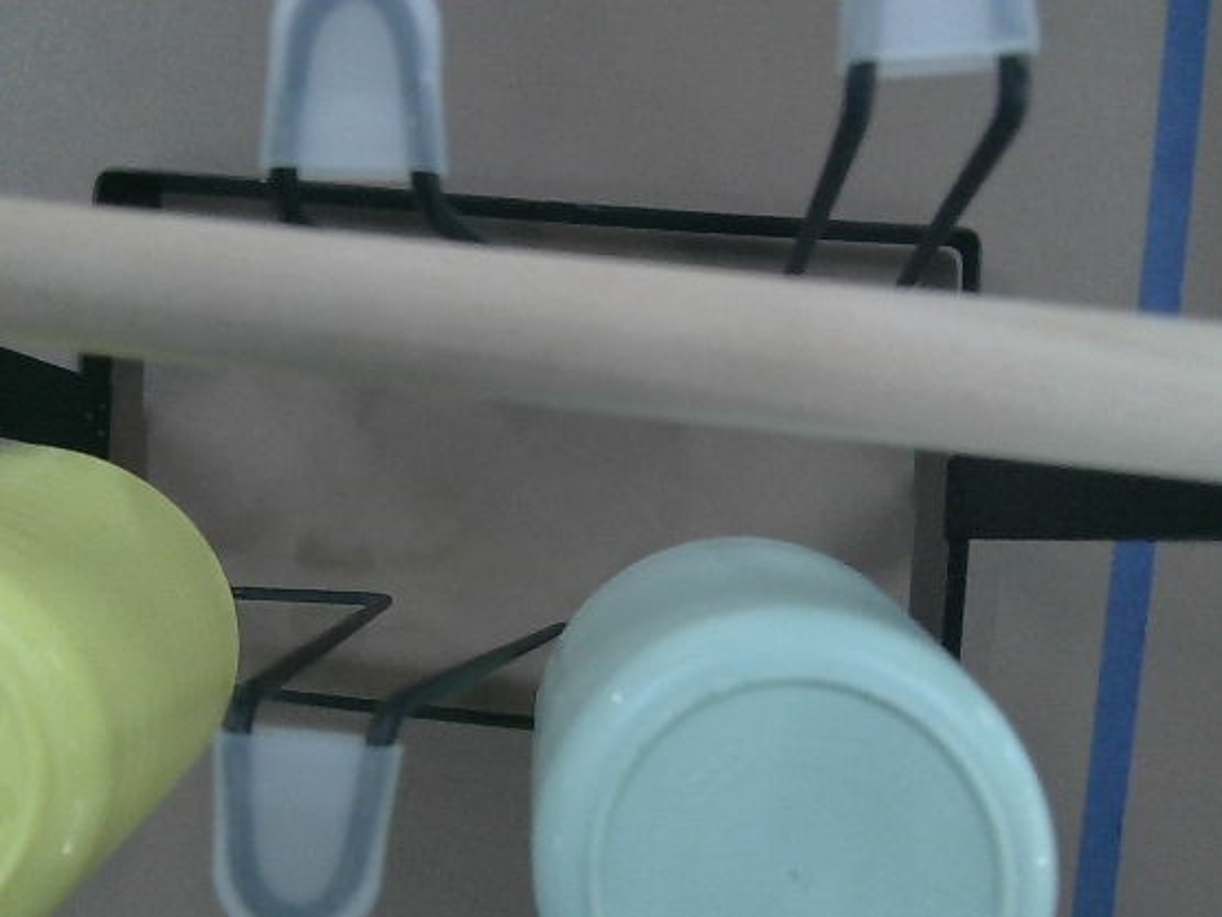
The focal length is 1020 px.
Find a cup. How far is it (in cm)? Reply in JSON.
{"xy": [792, 836], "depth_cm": 10.9}
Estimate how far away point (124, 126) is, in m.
0.280
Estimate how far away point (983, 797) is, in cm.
10.7
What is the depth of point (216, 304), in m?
0.090
